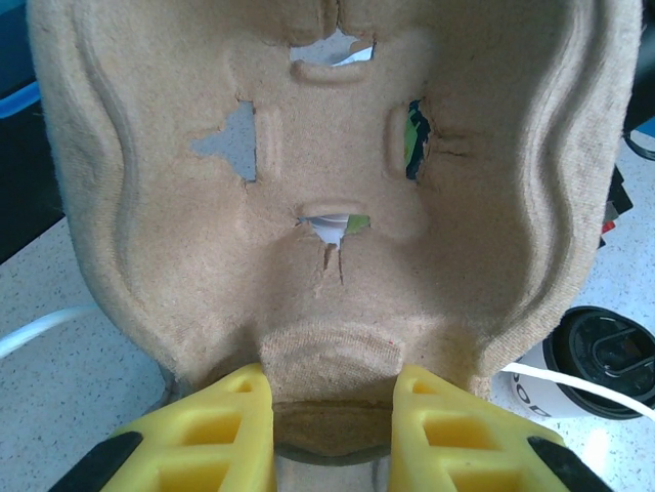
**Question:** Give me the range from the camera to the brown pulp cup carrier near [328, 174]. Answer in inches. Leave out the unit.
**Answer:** 4.2

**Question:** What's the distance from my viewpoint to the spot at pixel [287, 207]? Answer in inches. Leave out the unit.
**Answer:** 4.4

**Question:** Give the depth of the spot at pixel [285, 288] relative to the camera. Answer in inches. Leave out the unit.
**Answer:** 3.7

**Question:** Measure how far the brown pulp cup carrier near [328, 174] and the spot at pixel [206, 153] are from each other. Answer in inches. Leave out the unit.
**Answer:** 1.2

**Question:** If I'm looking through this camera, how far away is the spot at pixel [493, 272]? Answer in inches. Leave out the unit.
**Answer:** 3.3

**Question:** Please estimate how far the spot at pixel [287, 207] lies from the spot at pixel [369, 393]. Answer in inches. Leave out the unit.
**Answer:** 2.2

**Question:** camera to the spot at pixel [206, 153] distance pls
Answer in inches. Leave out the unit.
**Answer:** 3.7

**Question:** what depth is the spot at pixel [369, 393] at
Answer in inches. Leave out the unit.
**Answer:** 3.0

